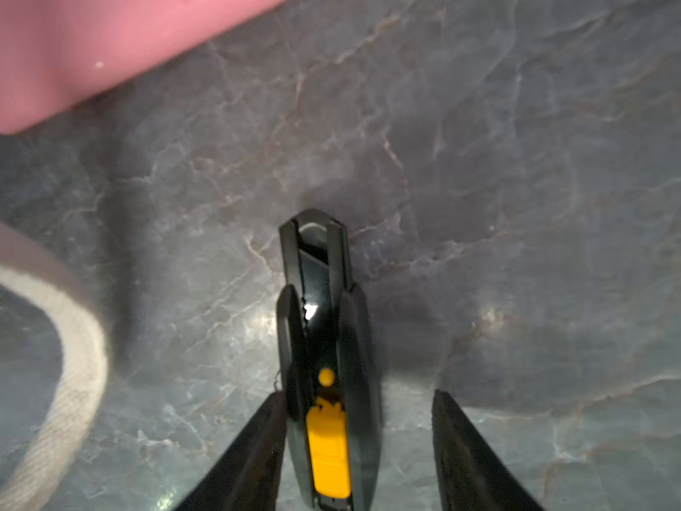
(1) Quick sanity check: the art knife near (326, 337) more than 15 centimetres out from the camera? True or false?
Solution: false
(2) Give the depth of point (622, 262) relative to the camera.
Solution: 7.5 centimetres
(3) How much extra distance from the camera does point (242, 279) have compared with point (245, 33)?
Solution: 2.5 centimetres
